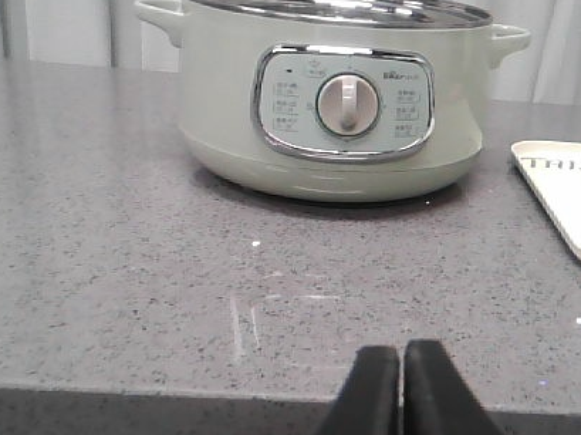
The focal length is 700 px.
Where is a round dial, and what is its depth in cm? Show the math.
Position in the image: (347, 100)
Endpoints: (348, 73), (348, 135)
Size in pixels = 135 - 73 = 62 px
Physical size ≈ 3.9 cm
Distance = focal length × physical size / size in pixels = 700 × 3.9 / 62 = 44.0 cm
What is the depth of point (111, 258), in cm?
40.9
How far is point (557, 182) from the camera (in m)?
0.591
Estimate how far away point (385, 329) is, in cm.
36.2
